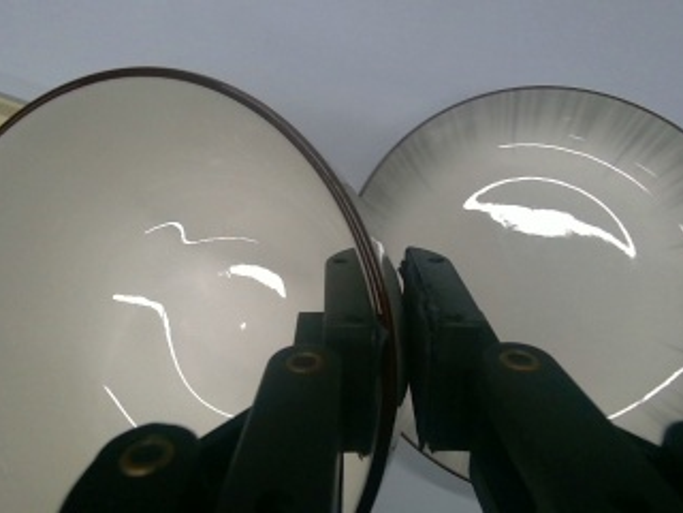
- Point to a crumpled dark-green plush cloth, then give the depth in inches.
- I don't see the crumpled dark-green plush cloth anywhere in the frame.
- Quick one: depth of the bowl seen at (129, 289), in inches?
- The camera is separated from the bowl seen at (129, 289) by 6 in.
- Find a plate. Give the pixel, then the depth in inches.
- (579, 244), 9 in
- Looking at this photo, what's the depth of point (669, 360), in inches?
- Judging by eye, point (669, 360) is 8 in from the camera.
